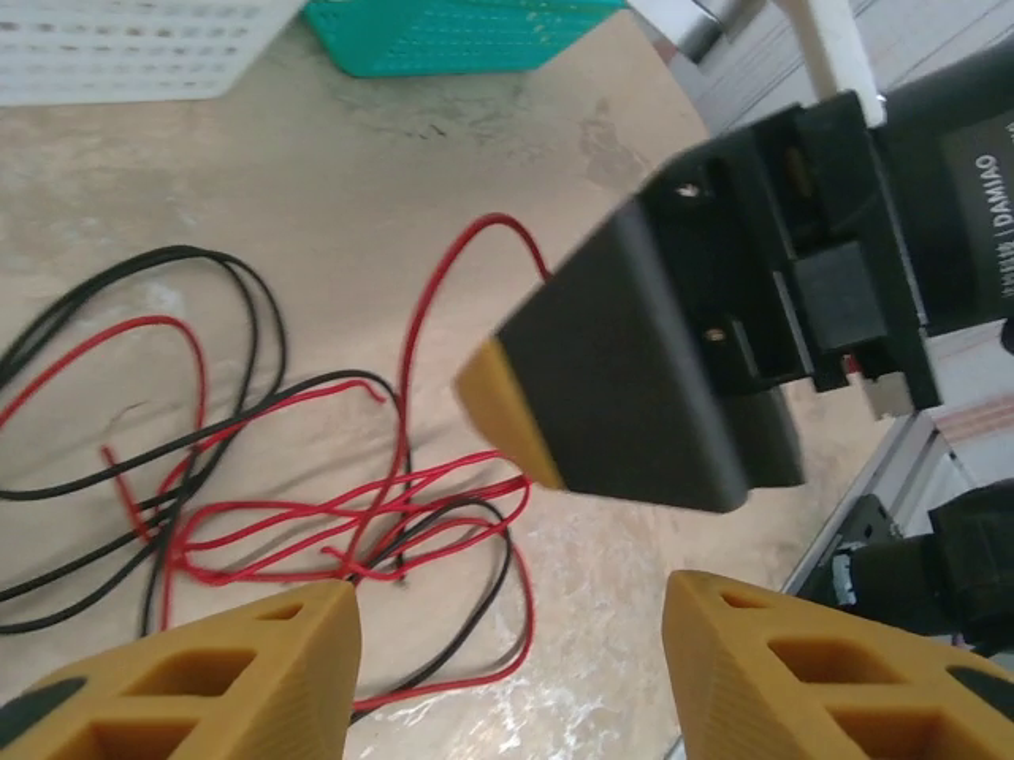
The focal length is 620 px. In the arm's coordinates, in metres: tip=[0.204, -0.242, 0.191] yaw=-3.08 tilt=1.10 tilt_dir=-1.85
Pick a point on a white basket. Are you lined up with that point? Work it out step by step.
White basket: pixel (68, 51)
Going straight down, the gripper lands at: (238, 682)
Error right in the image ≈ -0.119 m
Error up in the image ≈ 0.203 m
Image right, in the arm's axes = (cos(yaw), sin(yaw)) = (cos(-3.08), sin(-3.08)) = (-0.998, -0.062)
Image up, in the arm's axes = (-sin(yaw), cos(yaw)) = (0.062, -0.998)
Move = error right · image right + error up · image up = -0.119 · (-0.998, -0.062) + 0.203 · (0.062, -0.998) = (0.131, -0.195) m
Goal = tip + move = (0.204, -0.242) + (0.131, -0.195) = (0.335, -0.437) m
Length of the move = √(0.131² + (-0.195)²) = 0.235 m
Lined up (within 0.02 m)? 0.235 ≥ 0.02, so no
